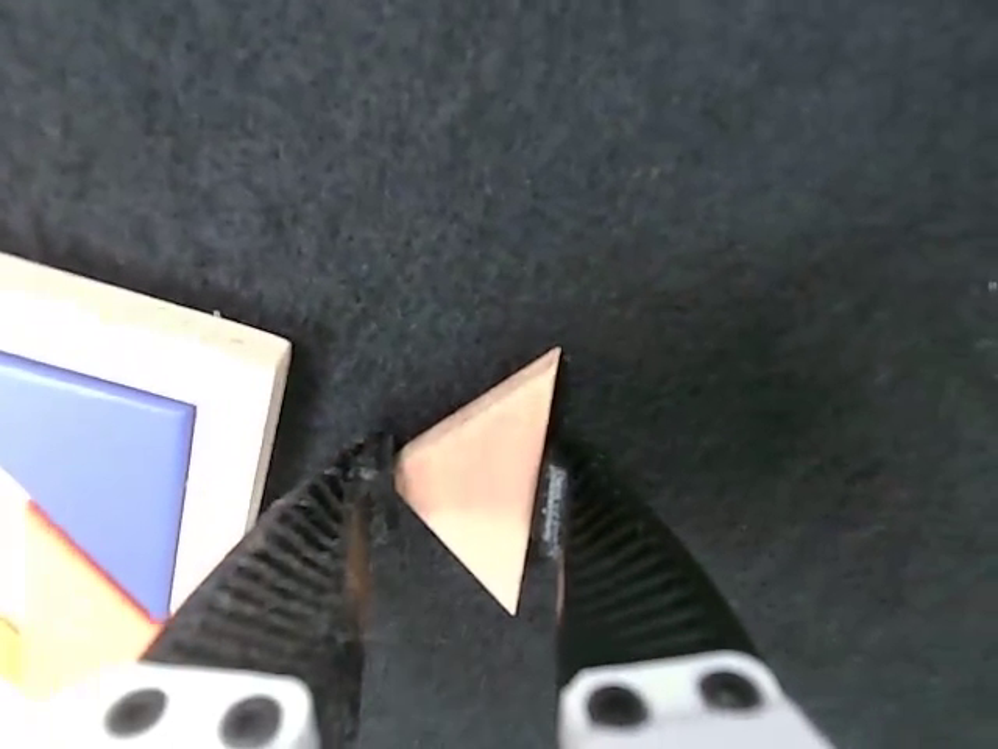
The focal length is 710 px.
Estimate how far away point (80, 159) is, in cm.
10.2
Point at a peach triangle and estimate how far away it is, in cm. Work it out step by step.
Pixel: (487, 486)
Edge pixels: (396, 457), (536, 481)
Apparent size = √((536 − 396)² + (481 − 457)²) = 142 px
Real size ≈ 2.4 cm
Depth = focal length × real size / apparent size = 710 × 2.4 / 142 = 12.0 cm
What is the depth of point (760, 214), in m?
0.10
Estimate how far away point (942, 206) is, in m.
0.10
